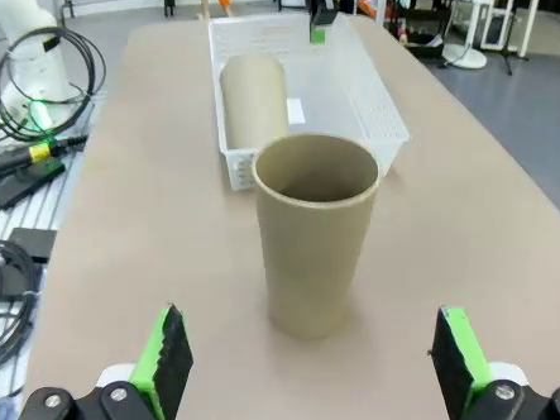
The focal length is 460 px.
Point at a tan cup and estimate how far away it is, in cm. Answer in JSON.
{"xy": [316, 180], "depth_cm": 34.9}
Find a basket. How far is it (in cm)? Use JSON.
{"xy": [339, 96], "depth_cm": 69.4}
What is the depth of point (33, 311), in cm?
52.1
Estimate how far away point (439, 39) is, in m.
3.118
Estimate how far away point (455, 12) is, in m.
3.399
